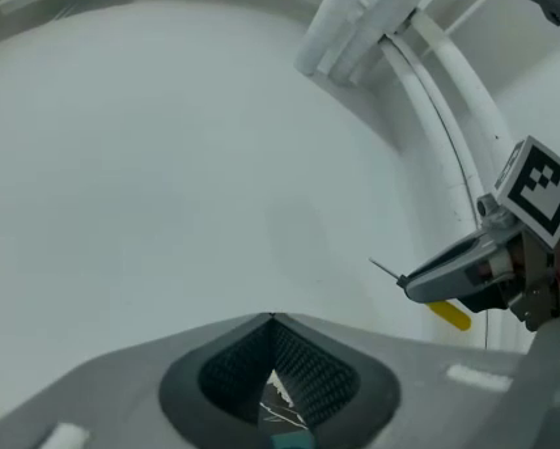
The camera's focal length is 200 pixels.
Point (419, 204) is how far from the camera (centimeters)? 86.8 cm
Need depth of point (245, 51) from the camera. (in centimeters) 74.9 cm
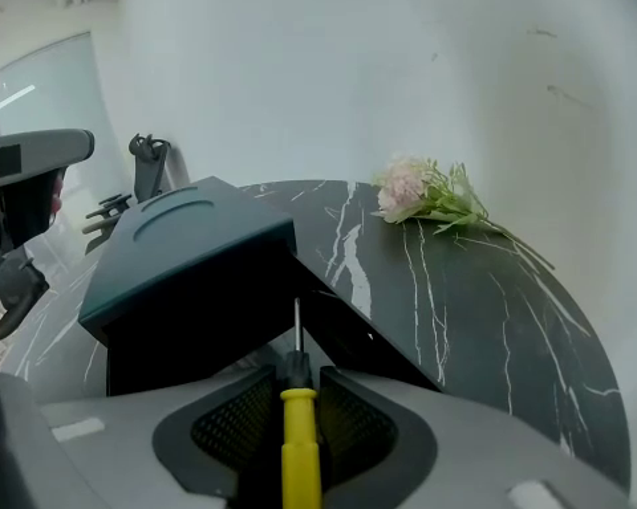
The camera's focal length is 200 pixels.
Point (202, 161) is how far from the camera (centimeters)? 81.9 cm
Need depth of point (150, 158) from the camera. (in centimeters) 93.3 cm
